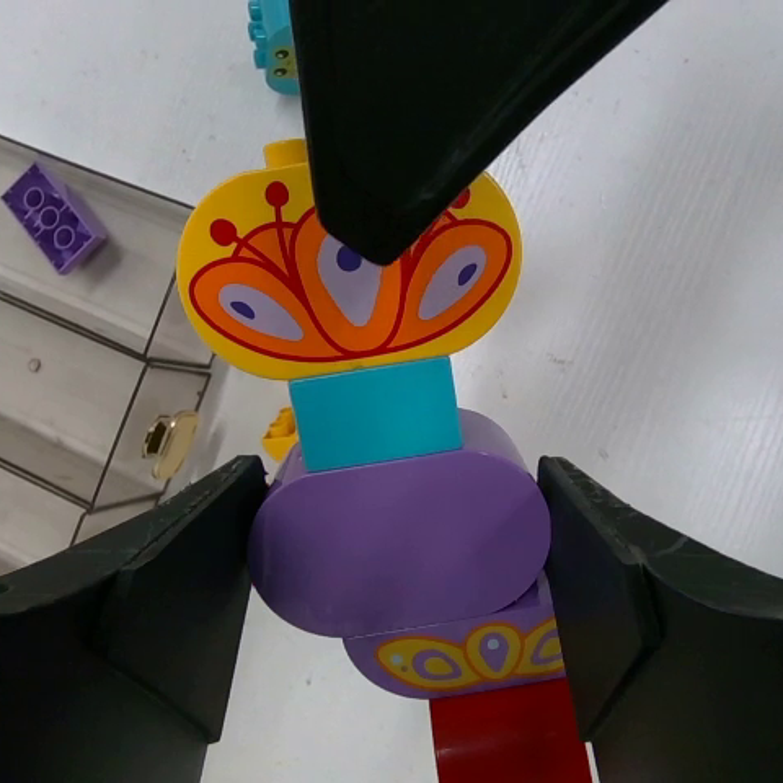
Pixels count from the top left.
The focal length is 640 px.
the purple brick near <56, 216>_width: 4cm
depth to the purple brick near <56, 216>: 37cm
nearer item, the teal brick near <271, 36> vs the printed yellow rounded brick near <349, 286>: the printed yellow rounded brick
